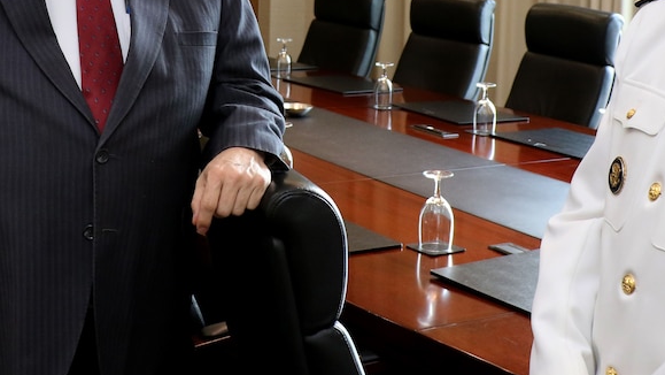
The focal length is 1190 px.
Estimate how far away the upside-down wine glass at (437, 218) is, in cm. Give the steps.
Edge pixels: (432, 170), (437, 256)
Actual size ≈ 19.5 cm
Size in pixels = √((437 - 432)² + (256 - 170)²) = 86 px
Distance from the camera = focal length × actual size / size in pixels = 1190 × 19.5 / 86 = 269.8 cm
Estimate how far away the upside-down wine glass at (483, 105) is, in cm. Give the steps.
Edge pixels: (487, 82), (483, 136)
Actual size ≈ 18.5 cm
Size in pixels = √((487 - 483)² + (136 - 82)²) = 54 px
Distance from the camera = focal length × actual size / size in pixels = 1190 × 18.5 / 54 = 407.7 cm
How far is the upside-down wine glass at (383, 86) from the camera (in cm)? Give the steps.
Edge pixels: (386, 62), (382, 110)
Actual size ≈ 18.9 cm
Size in pixels = √((386 - 382)² + (110 - 62)²) = 48 px
Distance from the camera = focal length × actual size / size in pixels = 1190 × 18.9 / 48 = 468.6 cm
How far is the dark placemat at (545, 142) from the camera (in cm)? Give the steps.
Edge pixels: (497, 132), (587, 151)
Actual size ≈ 30.2 cm
Size in pixels = √((587 - 497)² + (151 - 132)²) = 92 px
Distance from the camera = focal length × actual size / size in pixels = 1190 × 30.2 / 92 = 390.6 cm
